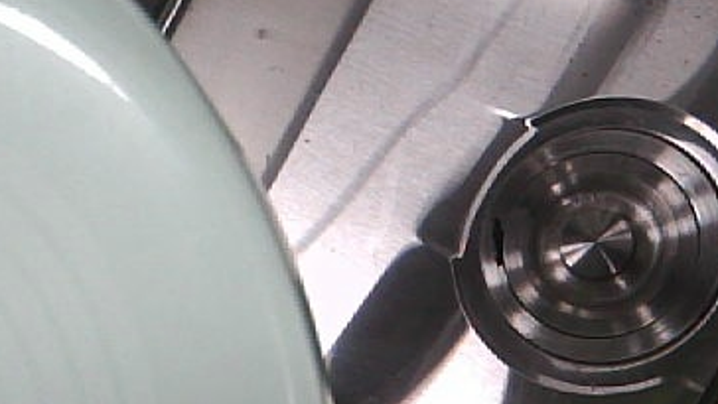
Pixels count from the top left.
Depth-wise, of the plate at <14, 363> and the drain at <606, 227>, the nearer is the plate.
